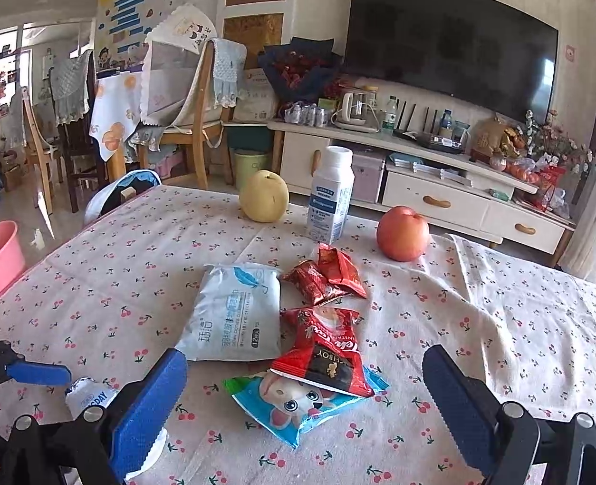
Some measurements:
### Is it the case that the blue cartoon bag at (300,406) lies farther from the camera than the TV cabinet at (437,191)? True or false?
false

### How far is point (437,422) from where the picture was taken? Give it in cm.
19.1cm

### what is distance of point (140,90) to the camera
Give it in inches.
45.8in

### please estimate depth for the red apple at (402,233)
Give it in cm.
37.9cm

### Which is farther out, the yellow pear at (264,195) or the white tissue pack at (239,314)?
the yellow pear

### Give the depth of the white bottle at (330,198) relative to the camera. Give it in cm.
39.0cm

